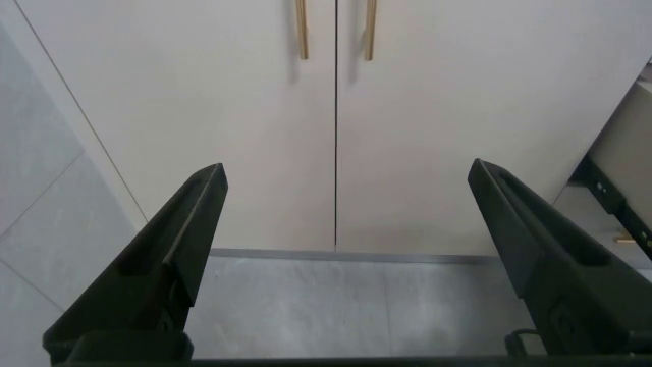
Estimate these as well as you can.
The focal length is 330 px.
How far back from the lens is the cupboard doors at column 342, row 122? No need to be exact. about 49 cm
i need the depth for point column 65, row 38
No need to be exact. about 42 cm
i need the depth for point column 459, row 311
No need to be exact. about 72 cm
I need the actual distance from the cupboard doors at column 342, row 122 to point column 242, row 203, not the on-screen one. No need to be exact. about 25 cm
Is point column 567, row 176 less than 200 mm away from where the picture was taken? no
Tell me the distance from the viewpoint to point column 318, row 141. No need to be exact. about 51 cm
